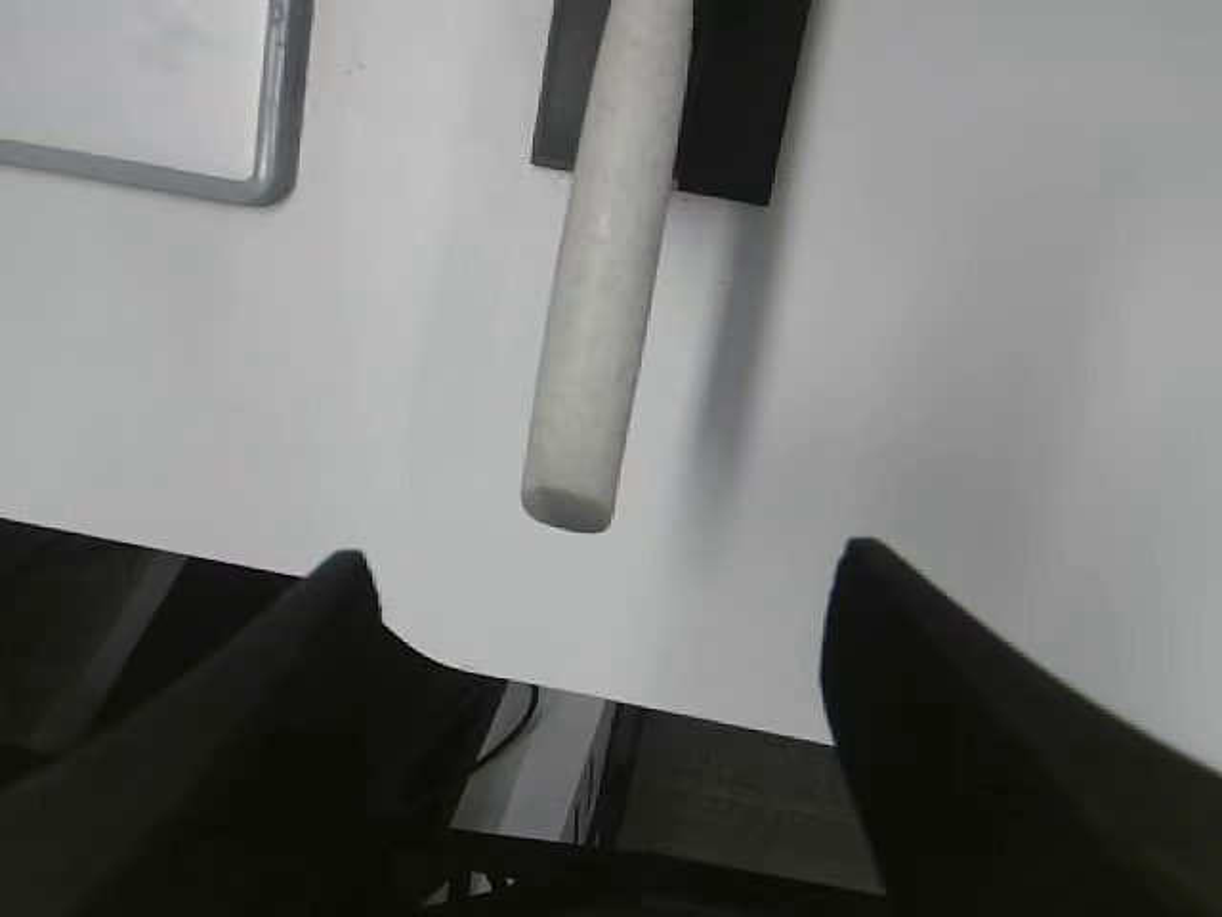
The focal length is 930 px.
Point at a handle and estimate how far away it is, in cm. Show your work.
Position in the image: (634, 113)
Opposite edges: (560, 253), (655, 269)
Span in pixels = √((655 − 560)² + (269 − 253)²) = 96 px
Real span ≈ 1.7 cm
Depth = focal length × real span ÷ span in pixels = 930 × 1.7 ÷ 96 = 16.5 cm
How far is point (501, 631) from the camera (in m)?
0.346
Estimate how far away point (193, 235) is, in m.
0.319
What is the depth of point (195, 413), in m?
0.333
